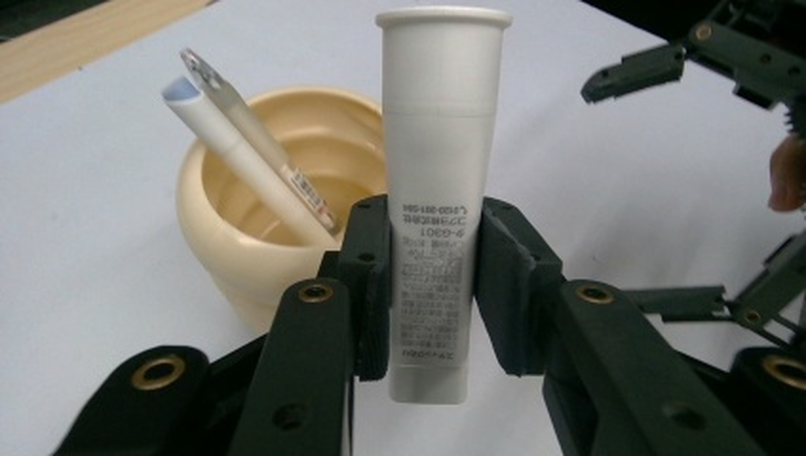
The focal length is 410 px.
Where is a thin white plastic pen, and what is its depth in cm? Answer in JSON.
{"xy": [223, 94], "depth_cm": 15.3}
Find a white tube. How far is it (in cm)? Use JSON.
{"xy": [432, 213], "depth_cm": 8.3}
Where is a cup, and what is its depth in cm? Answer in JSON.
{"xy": [320, 118], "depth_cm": 19.4}
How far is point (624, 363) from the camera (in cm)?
5.5
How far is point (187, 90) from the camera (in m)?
0.14
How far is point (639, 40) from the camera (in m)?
0.39
